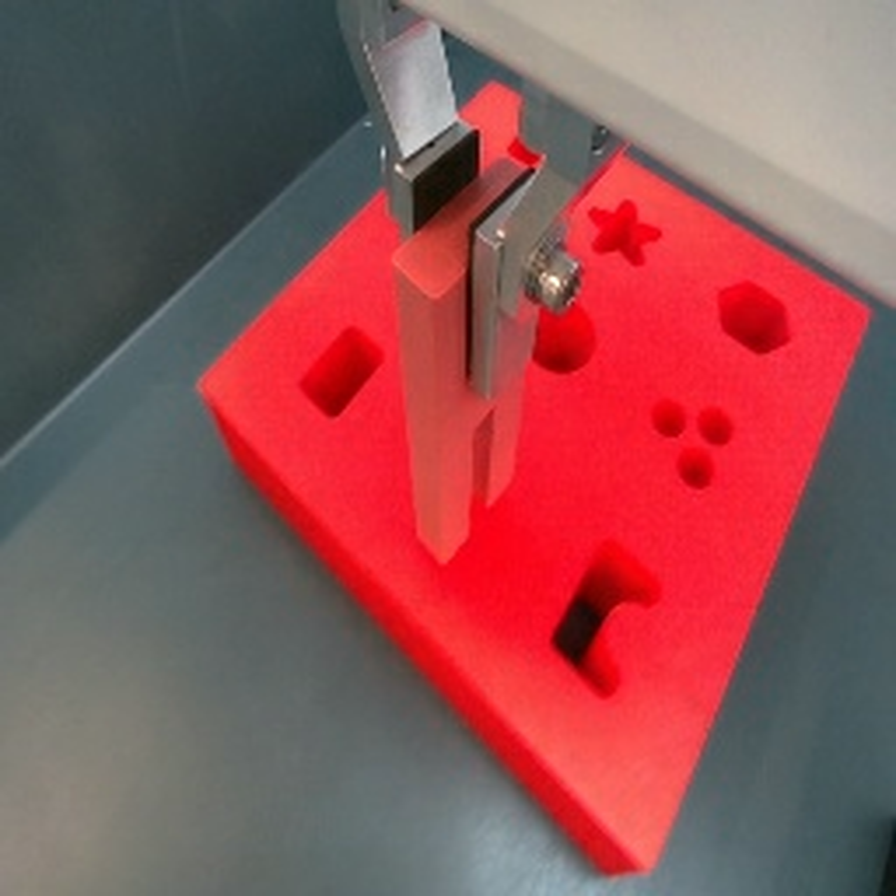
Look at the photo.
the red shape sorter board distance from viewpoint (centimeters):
25
